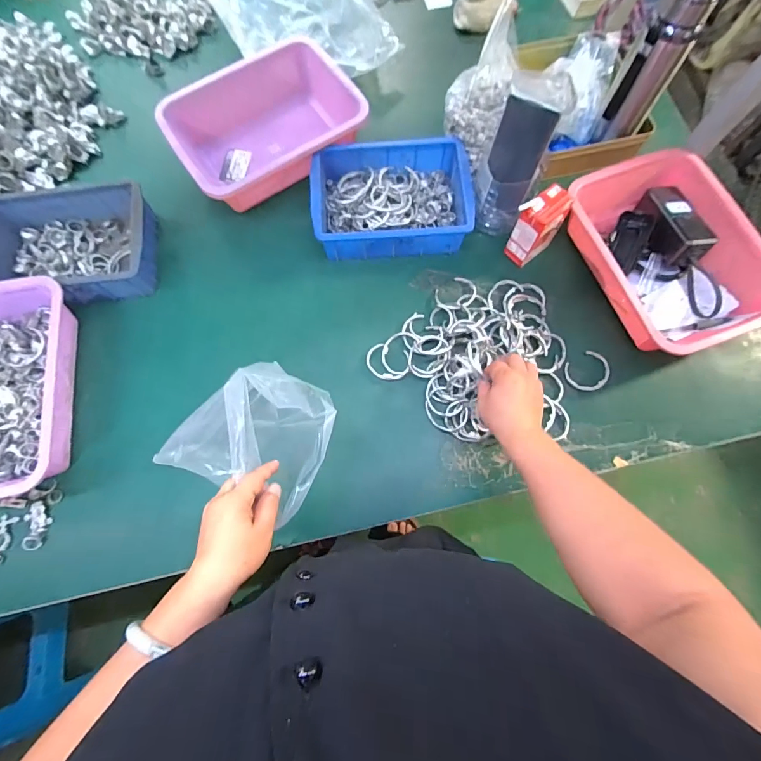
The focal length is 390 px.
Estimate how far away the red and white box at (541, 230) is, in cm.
59.1
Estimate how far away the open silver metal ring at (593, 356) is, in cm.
58.0
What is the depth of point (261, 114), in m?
0.624
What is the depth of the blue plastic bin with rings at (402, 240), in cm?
63.5
